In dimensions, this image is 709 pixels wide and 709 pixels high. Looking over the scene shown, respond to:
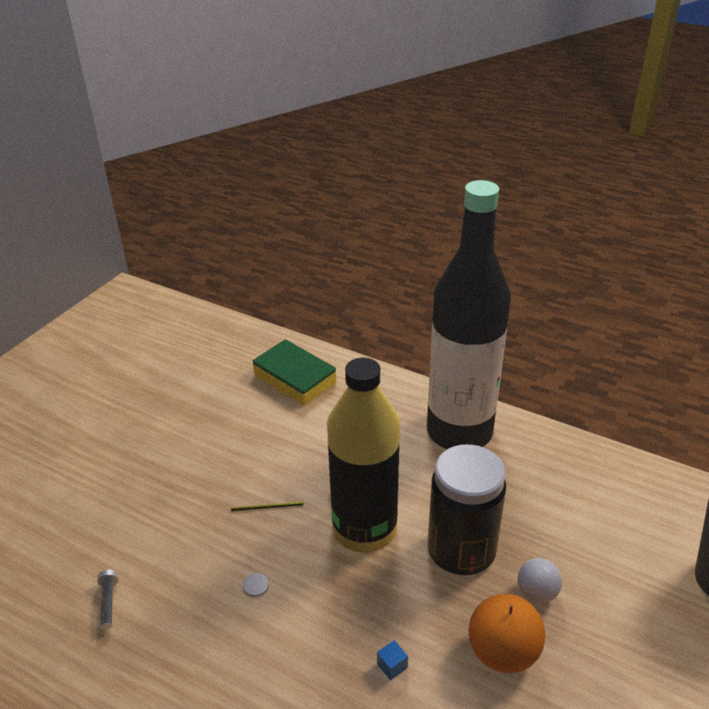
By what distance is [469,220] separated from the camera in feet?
2.388

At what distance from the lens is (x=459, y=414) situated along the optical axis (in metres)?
0.842

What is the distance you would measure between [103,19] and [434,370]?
261.6 centimetres

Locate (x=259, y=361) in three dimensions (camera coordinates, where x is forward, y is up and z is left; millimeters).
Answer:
(967, -8, 116)

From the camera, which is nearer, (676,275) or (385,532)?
(385,532)

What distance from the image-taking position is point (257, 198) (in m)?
2.921

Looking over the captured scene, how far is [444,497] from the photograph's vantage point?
69.6cm

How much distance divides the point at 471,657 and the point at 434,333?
310 mm

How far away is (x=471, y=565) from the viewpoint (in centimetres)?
73.4

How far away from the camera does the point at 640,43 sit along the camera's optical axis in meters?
4.219

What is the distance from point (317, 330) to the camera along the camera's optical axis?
228.1 cm

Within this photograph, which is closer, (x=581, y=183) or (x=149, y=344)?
(x=149, y=344)

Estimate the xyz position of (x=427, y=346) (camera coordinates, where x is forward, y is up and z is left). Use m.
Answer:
(2.216, 0.023, -0.203)

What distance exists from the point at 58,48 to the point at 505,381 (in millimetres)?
1435

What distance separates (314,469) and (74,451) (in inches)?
10.68

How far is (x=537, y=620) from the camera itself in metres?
0.654

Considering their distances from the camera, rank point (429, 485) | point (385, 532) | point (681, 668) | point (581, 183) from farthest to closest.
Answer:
point (581, 183) → point (429, 485) → point (385, 532) → point (681, 668)
